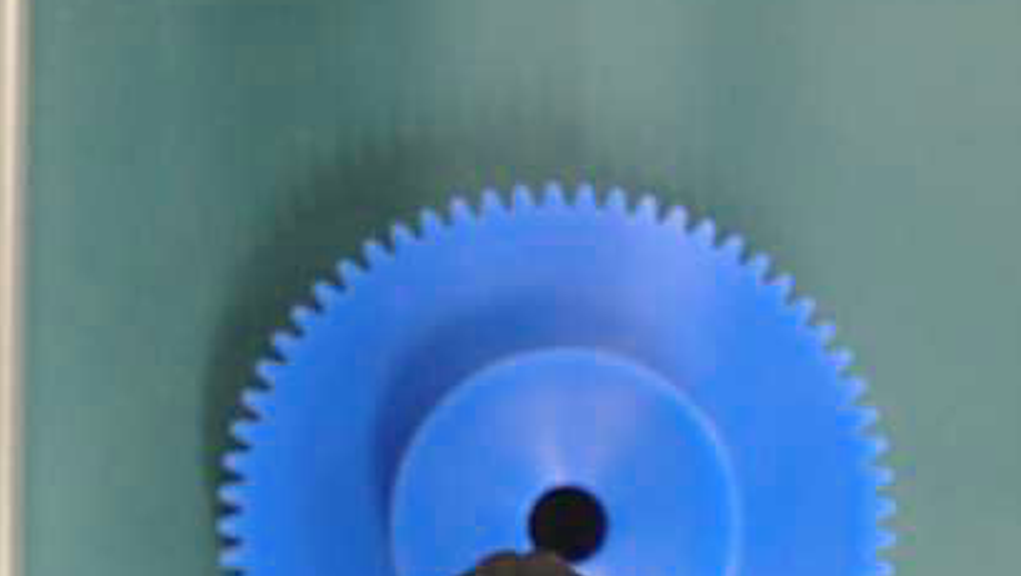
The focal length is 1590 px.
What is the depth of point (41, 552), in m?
0.26
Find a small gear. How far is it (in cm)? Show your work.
Pixel: (576, 376)
Opposite edges: (237, 421), (882, 451)
Size in pixels = √((882 - 237)² + (451 - 421)²) = 646 px
Real size ≈ 10.0 cm
Depth = focal length · real size / size in pixels = 1590 · 10.0 / 646 = 24.6 cm
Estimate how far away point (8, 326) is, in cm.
24.6
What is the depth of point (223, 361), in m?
0.26
